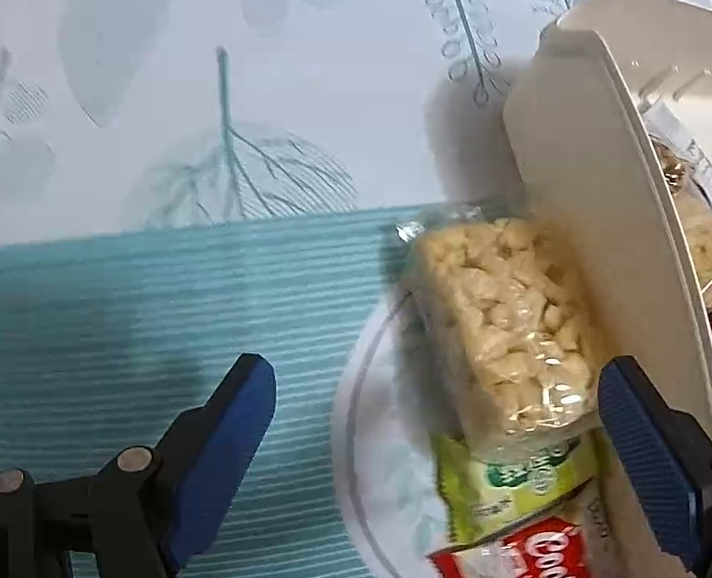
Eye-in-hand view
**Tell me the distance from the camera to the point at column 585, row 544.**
It's 0.179 meters away.

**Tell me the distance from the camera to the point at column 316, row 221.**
It's 0.200 meters away.

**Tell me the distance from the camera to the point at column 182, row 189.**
It's 0.190 meters away.

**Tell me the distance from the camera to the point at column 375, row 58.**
It's 0.219 meters away.

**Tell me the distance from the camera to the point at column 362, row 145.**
It's 0.210 meters away.

